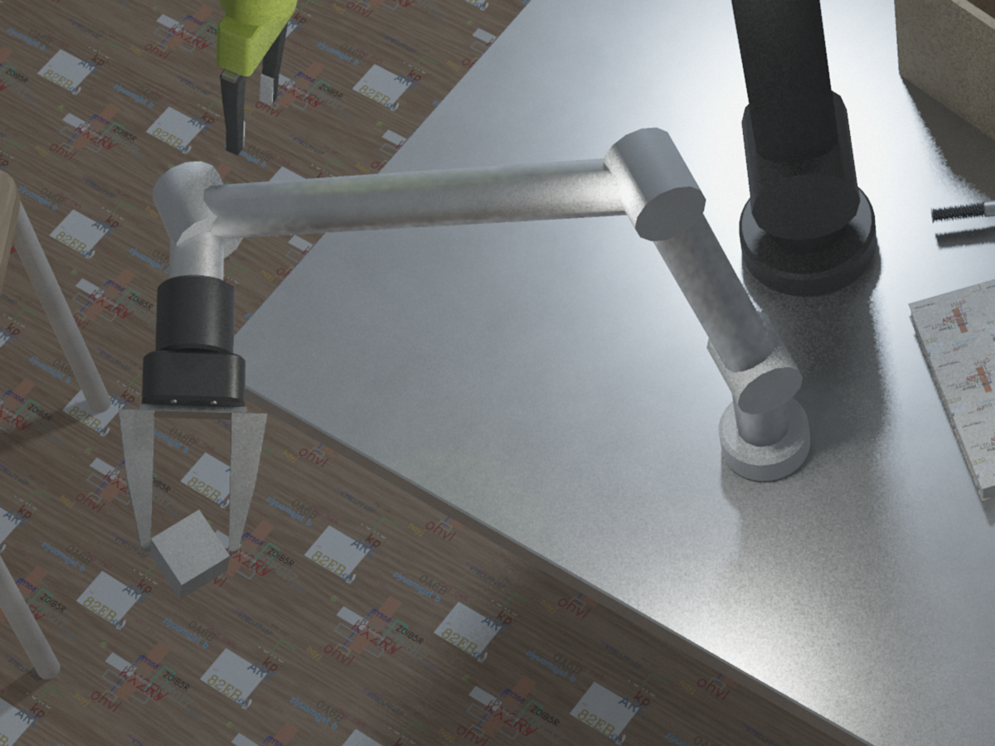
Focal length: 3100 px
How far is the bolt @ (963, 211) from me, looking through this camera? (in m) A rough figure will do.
Around 2.9 meters

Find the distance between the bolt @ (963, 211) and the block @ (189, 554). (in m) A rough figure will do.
Around 0.8 meters

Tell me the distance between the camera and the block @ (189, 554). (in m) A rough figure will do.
Around 2.6 meters

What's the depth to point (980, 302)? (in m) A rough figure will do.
Around 2.9 meters

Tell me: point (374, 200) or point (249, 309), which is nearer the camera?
Point (374, 200)

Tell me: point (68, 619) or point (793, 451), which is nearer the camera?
Point (793, 451)

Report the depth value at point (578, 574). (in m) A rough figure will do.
Around 2.8 meters

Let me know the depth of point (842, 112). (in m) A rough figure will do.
Around 2.9 meters

